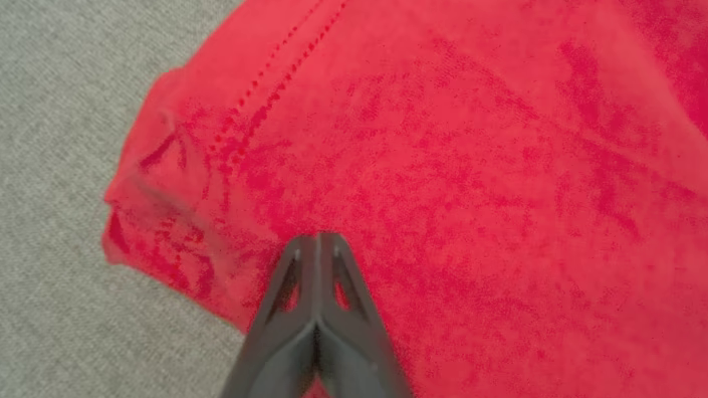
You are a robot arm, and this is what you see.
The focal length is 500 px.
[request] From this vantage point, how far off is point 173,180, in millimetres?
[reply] 96
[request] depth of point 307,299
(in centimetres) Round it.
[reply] 8
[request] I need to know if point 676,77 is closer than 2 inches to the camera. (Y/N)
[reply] N.
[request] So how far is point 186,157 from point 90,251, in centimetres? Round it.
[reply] 6
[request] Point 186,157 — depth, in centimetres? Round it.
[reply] 10
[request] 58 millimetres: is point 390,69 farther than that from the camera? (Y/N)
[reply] Y.
